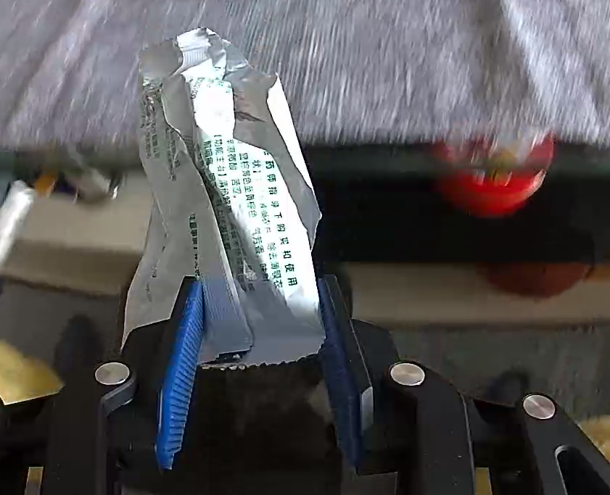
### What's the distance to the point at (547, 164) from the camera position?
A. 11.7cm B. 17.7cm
B.

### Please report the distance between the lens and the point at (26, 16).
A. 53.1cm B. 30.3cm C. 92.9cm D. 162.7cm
B.

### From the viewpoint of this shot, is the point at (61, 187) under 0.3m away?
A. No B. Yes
A.

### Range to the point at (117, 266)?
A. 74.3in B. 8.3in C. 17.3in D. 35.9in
C.

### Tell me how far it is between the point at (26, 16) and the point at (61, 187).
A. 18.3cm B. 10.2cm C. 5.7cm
A.

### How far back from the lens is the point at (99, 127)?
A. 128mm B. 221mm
B.

